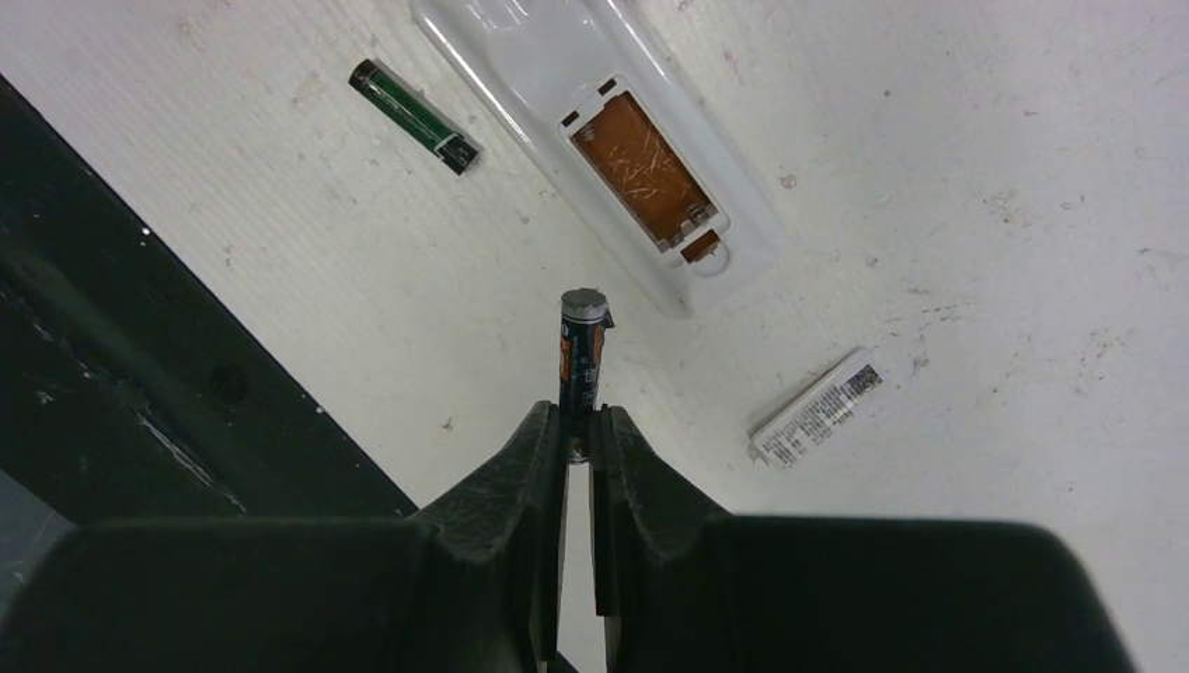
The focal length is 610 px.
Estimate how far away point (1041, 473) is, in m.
0.254
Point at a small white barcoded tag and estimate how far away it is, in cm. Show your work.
Position in the image: (802, 426)
Opposite edges: (764, 459), (872, 366)
Size in pixels = √((872 - 764)² + (459 - 366)²) = 143 px
Real size ≈ 5.4 cm
Distance from the camera = focal length × real size / size in pixels = 610 × 5.4 / 143 = 23.0 cm
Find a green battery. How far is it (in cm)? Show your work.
Position in the image: (382, 87)
Opposite edges: (358, 67), (471, 163)
Size in pixels = √((471 - 358)² + (163 - 67)²) = 148 px
Real size ≈ 4.3 cm
Distance from the camera = focal length × real size / size in pixels = 610 × 4.3 / 148 = 17.7 cm
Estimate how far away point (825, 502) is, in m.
0.260
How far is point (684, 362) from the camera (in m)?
0.232
